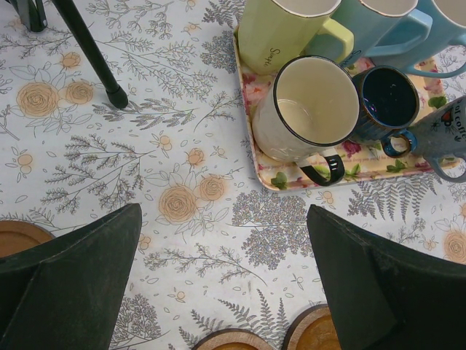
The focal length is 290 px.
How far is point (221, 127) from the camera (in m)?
0.334
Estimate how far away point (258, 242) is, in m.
0.316
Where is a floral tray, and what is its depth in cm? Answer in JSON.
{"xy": [366, 162], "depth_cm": 36.3}
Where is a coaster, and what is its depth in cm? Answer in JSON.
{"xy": [20, 236], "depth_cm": 25.9}
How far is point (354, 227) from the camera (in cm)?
11.0
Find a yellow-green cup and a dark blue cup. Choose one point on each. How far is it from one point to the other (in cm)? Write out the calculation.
Yellow-green cup: pixel (277, 28), depth ≈ 26.0 cm
Dark blue cup: pixel (389, 98), depth ≈ 33.4 cm
Difference across the image ≈ 15.1 cm
Depth difference = 33.4 - 26.0 = 7.4 cm
Total distance = √(difference across the image² + depth difference²) = √(15.1² + 7.4²) = 16.8 cm
